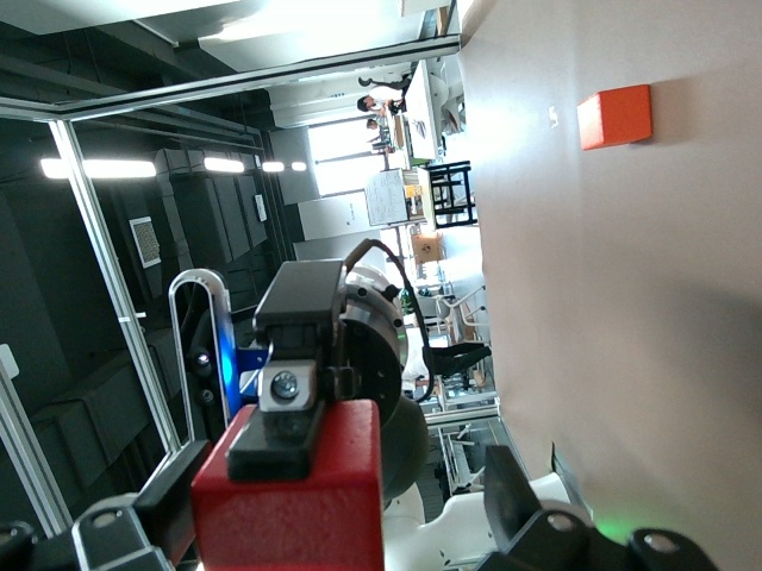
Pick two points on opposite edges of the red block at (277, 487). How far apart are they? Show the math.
Real span ≈ 4.9 cm
Edge pixels: (192, 489), (380, 485)
Span in pixels = √((380 - 192)² + (489 - 485)²) = 188 px
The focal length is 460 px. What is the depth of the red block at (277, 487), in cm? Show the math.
Distance = focal length × real span / span in pixels = 460 × 4.9 / 188 = 12.0 cm
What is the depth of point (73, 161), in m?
1.339
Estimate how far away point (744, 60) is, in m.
0.322
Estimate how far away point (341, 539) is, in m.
0.121
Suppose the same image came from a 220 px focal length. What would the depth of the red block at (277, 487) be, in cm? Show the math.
Distance = focal length × real span / span in pixels = 220 × 4.9 / 188 = 5.7 cm
